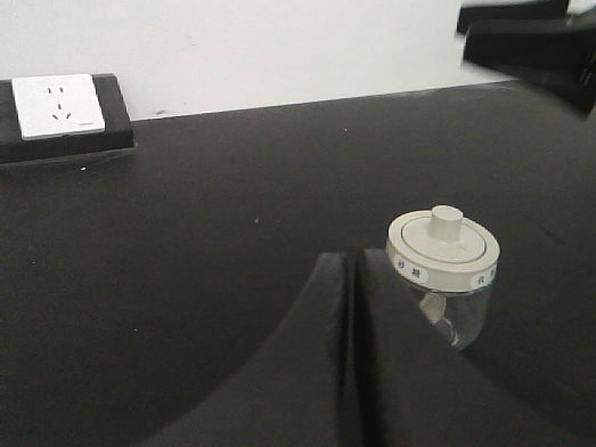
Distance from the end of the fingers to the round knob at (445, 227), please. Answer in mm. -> 274 mm
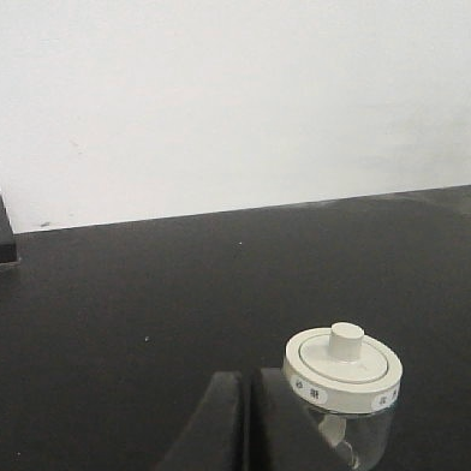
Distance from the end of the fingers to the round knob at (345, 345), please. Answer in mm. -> 274 mm
